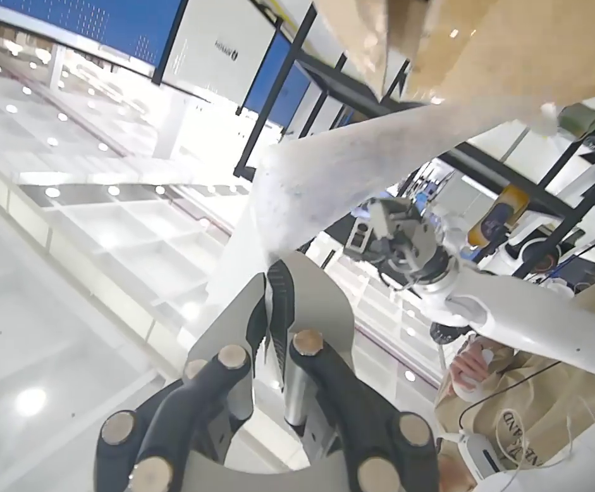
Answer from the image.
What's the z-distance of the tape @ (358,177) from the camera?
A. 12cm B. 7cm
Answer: A.
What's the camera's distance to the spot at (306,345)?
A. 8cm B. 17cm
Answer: A.
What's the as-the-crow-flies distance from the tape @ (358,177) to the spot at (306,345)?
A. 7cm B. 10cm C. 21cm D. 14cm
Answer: A.
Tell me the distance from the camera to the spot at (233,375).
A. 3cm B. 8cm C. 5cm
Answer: B.
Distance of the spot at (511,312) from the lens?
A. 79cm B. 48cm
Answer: B.
